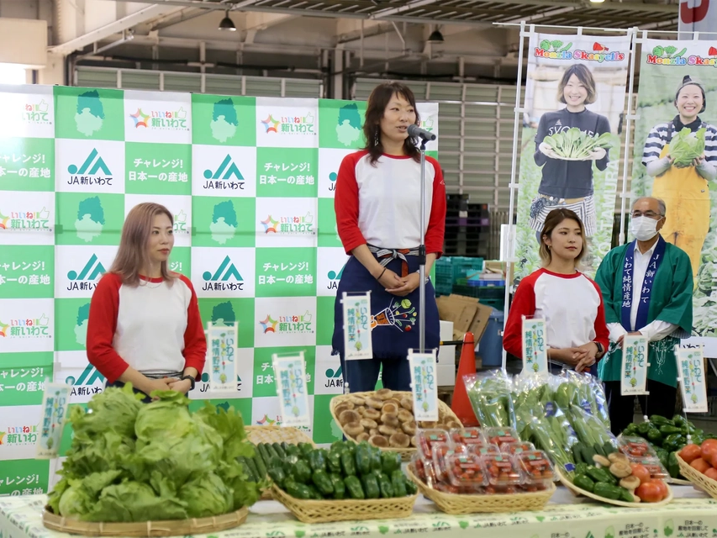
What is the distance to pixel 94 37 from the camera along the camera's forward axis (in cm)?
1229

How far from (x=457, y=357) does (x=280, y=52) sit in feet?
24.1

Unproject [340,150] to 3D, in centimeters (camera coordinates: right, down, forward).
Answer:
(-9, -59, 480)

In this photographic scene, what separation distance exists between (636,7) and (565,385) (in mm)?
9135

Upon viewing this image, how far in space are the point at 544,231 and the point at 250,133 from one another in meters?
1.71

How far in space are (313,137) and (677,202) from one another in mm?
1954

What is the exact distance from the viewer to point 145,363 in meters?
3.39

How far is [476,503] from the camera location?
243 cm

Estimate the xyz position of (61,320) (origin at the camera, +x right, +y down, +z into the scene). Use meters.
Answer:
(-1.37, 0.24, 4.41)

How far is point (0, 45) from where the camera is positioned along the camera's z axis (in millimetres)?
12250

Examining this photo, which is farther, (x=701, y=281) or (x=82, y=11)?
(x=82, y=11)

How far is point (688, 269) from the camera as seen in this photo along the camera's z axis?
13.0 ft

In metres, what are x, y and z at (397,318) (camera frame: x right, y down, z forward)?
(0.15, 0.19, 3.60)

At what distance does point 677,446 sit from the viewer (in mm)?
2984

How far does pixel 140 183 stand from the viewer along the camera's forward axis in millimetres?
4511

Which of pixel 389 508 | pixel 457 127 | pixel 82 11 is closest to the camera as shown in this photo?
pixel 389 508

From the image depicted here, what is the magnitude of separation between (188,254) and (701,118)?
9.04ft

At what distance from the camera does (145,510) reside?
216cm

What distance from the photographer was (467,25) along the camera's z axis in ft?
41.3

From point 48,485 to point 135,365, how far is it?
4.51 ft

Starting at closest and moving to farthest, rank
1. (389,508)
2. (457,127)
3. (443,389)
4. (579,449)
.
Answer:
1. (389,508)
2. (579,449)
3. (443,389)
4. (457,127)

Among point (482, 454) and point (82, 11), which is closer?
point (482, 454)

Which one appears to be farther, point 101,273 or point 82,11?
point 82,11
